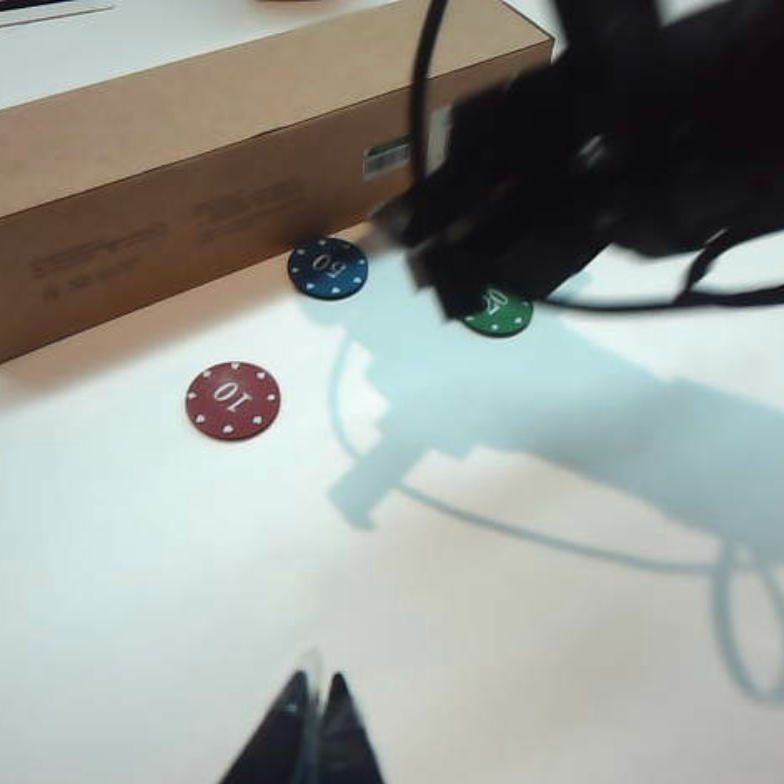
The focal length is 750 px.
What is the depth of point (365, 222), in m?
0.380
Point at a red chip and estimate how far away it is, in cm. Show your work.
Pixel: (233, 400)
Edge pixels: (185, 401), (280, 401)
Apparent size = 280 - 185 = 95 px
Actual size ≈ 3.8 cm
Distance = focal length · actual size / apparent size = 750 · 3.8 / 95 = 30.0 cm
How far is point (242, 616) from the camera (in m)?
0.262
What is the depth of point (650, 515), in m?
0.297
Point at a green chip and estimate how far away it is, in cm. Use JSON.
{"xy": [500, 312], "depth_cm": 35.0}
